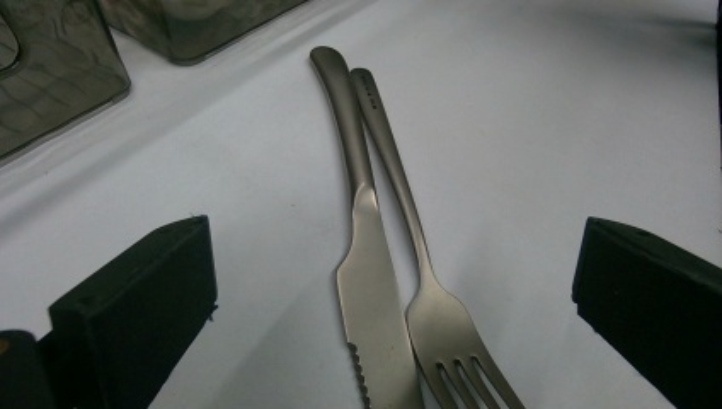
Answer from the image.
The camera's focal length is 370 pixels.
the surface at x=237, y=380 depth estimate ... 10.7 cm
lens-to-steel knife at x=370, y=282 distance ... 12.9 cm
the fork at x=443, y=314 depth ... 12.7 cm
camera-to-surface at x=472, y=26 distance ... 25.8 cm
